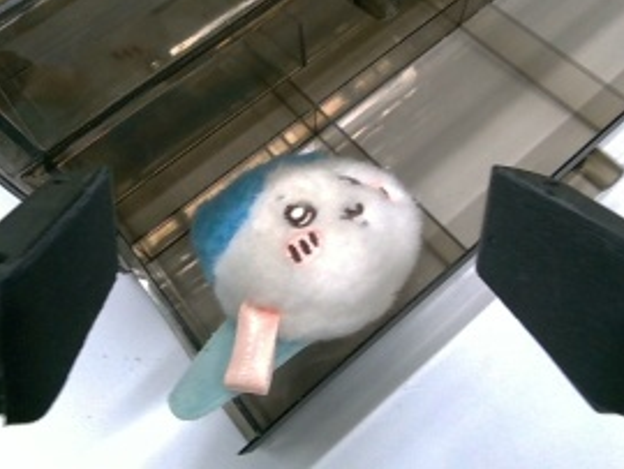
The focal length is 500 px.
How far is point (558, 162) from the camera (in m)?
0.17
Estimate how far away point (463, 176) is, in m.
0.17
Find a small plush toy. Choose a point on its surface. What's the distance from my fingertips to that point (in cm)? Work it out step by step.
Where the fingertips would meet: pixel (308, 225), depth ≈ 11.4 cm
Small plush toy: pixel (303, 234), depth ≈ 11.9 cm
Forward = object depth - fingertip depth = 11.9 - 11.4 = 0.5 cm
Right of the fingertips ≈ -0.1 cm
Down from the fingertips ≈ 0.3 cm
Straight-line distance = √(forward² + right² + down²) = √(0.5² + (-0.1)² + 0.3²) = 0.6 cm
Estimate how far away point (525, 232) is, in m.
0.09
